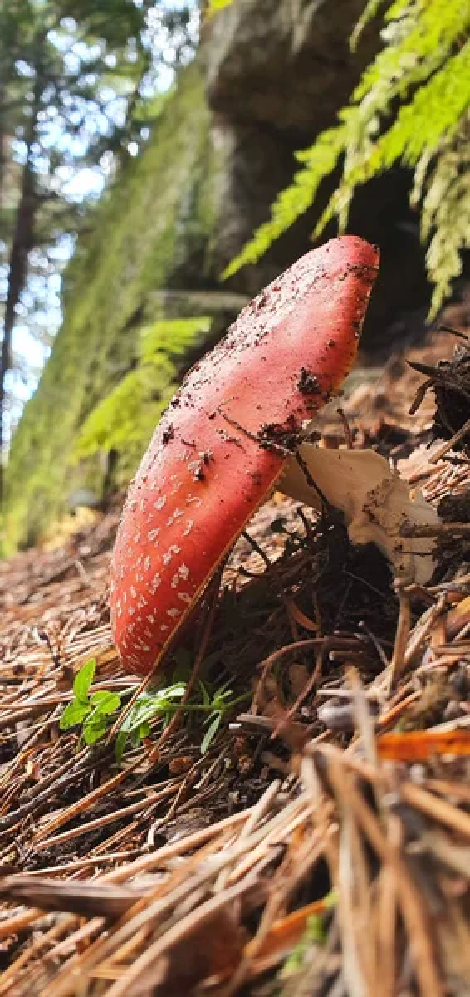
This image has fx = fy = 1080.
At its longest, the small green plant at (143, 710) measures roughly two inches.
In the real scene, the red mushroom at (233, 439) and the small green plant at (143, 710) are separated by three inches, point to point.
